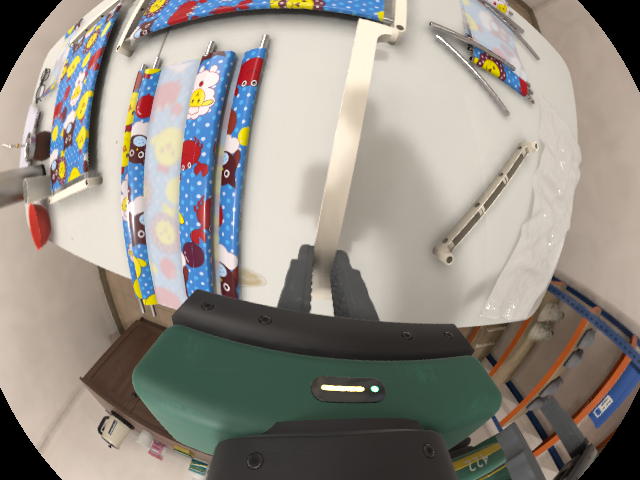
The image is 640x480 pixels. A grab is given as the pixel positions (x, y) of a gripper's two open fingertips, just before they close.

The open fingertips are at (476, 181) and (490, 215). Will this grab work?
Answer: Yes

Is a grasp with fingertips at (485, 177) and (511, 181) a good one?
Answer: Yes

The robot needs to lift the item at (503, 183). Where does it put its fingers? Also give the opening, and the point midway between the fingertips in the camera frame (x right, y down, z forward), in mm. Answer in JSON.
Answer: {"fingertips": [[484, 178], [495, 203]], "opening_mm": 45, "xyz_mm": [253, -72, 239]}

